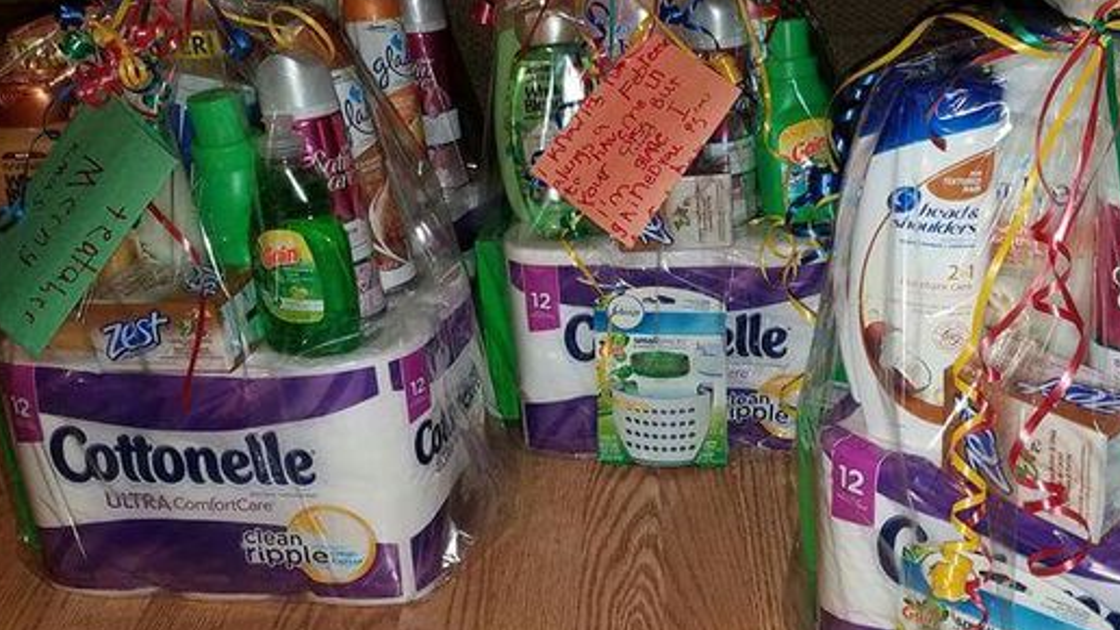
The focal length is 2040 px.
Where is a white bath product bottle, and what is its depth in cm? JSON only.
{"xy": [921, 250], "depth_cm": 118.9}
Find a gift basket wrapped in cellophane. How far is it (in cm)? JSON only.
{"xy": [1118, 413], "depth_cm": 111.8}
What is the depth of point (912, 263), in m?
1.195
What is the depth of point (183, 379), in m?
1.379
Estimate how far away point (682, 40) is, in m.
1.474
